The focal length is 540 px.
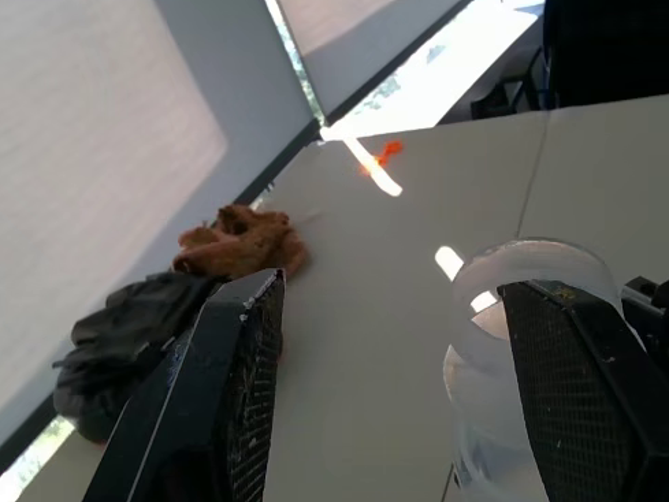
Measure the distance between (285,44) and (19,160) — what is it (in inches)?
23.75

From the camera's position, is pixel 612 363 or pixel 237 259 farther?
pixel 237 259

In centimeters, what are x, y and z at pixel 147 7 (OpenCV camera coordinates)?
(-29.2, -38.0, 83.6)

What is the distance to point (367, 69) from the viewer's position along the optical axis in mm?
1295

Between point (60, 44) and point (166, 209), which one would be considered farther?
point (166, 209)

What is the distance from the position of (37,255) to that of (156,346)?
0.340 metres

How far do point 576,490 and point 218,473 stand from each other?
0.160 ft

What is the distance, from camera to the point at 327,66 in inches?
47.40

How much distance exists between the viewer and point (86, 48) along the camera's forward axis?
0.761 meters

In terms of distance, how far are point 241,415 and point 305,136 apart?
1.154 metres

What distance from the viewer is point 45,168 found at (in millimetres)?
720

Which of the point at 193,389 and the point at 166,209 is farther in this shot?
the point at 166,209

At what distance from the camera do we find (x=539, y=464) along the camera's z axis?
0.092 meters

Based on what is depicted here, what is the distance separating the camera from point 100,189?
0.792 meters

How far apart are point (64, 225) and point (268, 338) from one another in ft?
2.479

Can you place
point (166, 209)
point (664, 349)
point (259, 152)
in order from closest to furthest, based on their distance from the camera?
point (664, 349), point (166, 209), point (259, 152)

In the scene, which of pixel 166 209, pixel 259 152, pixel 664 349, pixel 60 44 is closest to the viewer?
pixel 664 349

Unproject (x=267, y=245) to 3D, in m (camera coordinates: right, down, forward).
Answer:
(-0.079, -0.007, 0.639)

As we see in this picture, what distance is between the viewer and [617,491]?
0.064m

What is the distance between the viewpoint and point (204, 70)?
0.944 m

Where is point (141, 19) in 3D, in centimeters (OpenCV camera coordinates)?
(-29.8, -35.8, 83.1)

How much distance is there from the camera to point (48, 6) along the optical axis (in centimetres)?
71.1

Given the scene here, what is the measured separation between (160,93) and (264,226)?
1.181 feet
